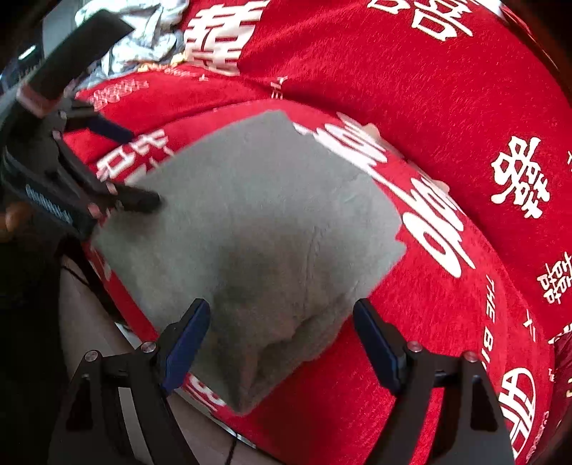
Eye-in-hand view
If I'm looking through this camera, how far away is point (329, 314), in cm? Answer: 13.8 cm.
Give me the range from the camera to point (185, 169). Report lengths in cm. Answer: 17.7 cm.
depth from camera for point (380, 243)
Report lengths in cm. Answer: 16.5 cm.
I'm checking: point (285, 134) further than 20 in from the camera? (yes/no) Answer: No.
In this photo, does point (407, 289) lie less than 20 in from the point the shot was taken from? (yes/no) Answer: Yes.
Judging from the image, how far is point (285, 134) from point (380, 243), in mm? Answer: 175 mm.
